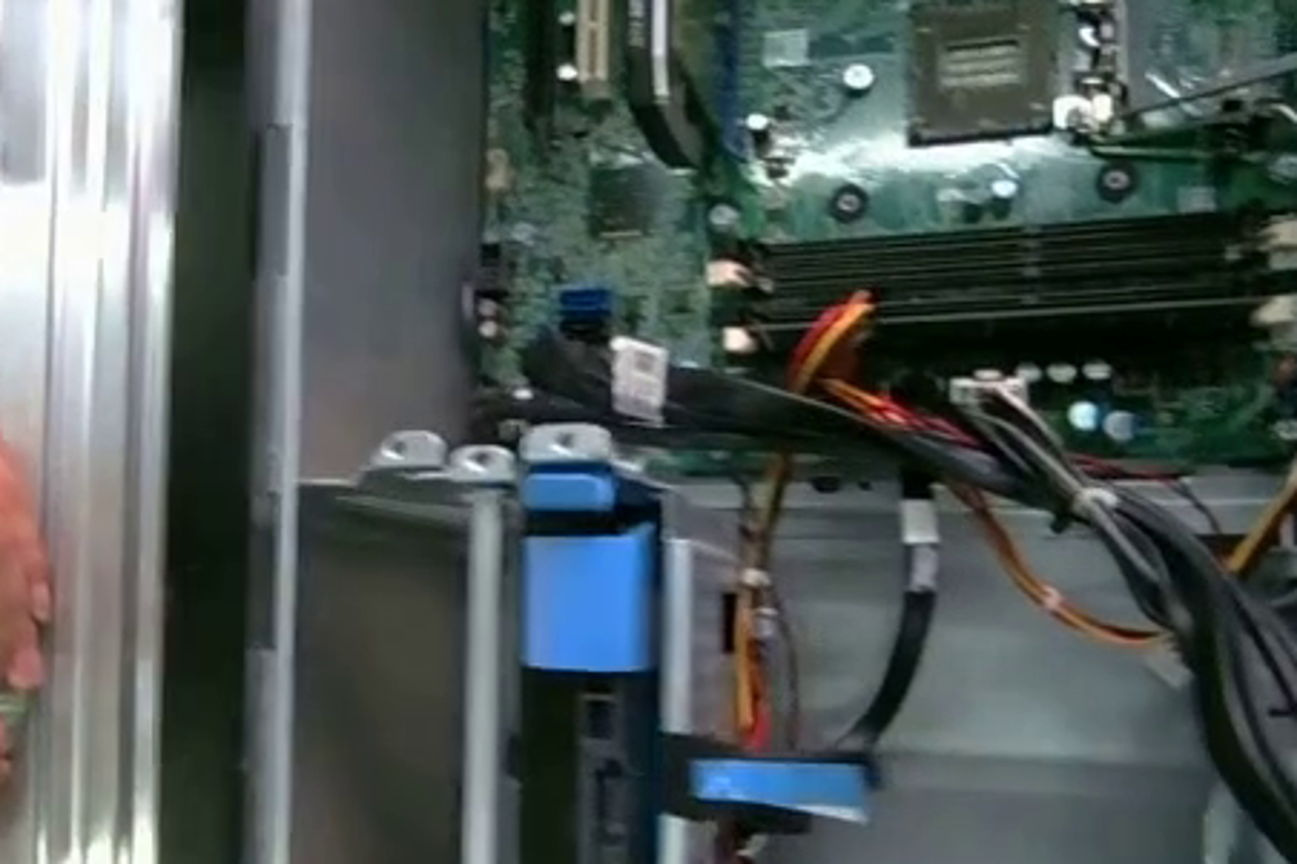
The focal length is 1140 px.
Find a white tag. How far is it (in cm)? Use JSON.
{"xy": [638, 365], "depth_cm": 28.7}
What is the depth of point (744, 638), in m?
0.299
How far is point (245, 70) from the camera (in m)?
0.230
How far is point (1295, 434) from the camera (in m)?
0.304
